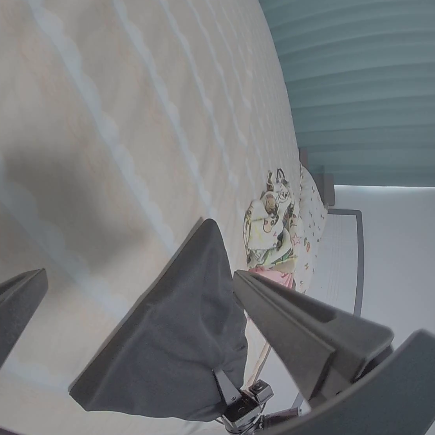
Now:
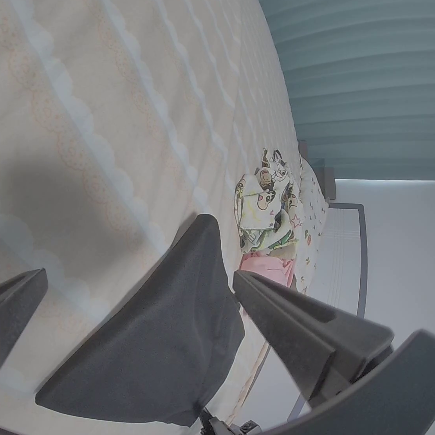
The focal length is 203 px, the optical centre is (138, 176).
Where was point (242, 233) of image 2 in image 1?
[249, 252]
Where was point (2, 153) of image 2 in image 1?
[91, 231]
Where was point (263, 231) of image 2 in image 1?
[267, 251]
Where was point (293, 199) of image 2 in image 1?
[293, 219]
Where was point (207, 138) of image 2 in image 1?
[225, 179]
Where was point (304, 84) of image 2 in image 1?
[306, 94]
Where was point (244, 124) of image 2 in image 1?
[253, 155]
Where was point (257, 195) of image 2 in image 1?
[262, 220]
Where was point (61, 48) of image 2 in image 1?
[125, 132]
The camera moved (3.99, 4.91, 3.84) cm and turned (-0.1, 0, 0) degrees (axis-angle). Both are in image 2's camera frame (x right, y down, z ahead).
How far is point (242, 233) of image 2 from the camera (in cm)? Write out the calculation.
Match in image 1: (249, 252)
Lens distortion: too large to triangulate
Depth ≈ 30.9 cm
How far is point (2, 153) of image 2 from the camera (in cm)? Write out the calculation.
Match in image 1: (91, 231)
Lens distortion: too large to triangulate
Depth ≈ 9.5 cm
